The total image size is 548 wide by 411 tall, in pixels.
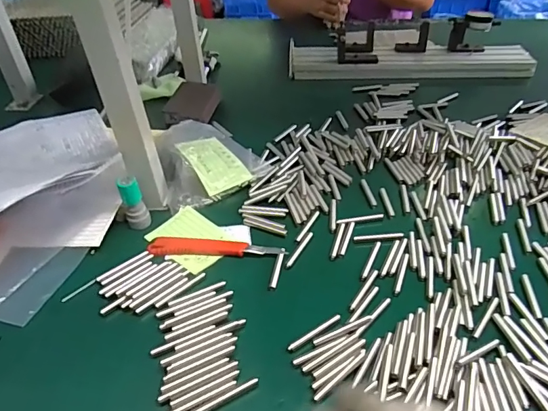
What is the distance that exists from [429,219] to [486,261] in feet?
0.290

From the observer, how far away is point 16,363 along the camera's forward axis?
0.417m

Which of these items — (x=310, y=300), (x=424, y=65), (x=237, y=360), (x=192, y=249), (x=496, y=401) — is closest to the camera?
(x=496, y=401)

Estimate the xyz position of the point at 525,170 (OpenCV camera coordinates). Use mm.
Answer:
(352, -49, 578)

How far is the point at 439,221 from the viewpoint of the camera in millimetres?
502

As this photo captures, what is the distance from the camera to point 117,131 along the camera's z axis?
51.4 centimetres

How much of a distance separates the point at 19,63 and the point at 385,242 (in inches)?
28.14

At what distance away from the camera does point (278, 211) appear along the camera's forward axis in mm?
554

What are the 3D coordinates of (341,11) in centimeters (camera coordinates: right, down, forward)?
(17.1, -48.1, 109.6)

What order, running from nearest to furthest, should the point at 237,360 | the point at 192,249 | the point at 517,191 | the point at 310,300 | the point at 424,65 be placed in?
the point at 237,360, the point at 310,300, the point at 192,249, the point at 517,191, the point at 424,65

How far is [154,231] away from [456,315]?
1.145 ft

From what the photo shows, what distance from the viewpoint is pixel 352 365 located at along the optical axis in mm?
373

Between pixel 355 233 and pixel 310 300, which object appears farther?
pixel 355 233

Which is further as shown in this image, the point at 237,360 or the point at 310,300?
the point at 310,300

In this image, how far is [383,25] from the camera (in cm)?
115.0

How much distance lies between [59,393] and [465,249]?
411 millimetres

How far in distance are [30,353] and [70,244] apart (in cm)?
13.6

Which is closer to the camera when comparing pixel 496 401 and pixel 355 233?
pixel 496 401

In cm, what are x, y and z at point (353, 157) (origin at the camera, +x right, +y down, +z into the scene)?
(11.8, -7.0, 64.2)

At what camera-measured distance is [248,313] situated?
0.435 metres

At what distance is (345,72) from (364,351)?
0.626m

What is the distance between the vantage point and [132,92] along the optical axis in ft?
1.628

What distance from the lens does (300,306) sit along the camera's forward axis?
436 millimetres
